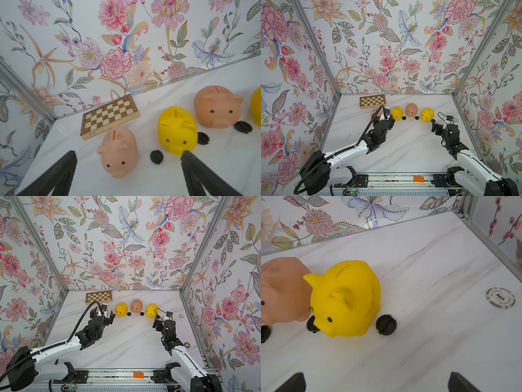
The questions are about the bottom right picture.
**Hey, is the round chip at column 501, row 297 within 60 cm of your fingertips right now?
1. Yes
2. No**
1. Yes

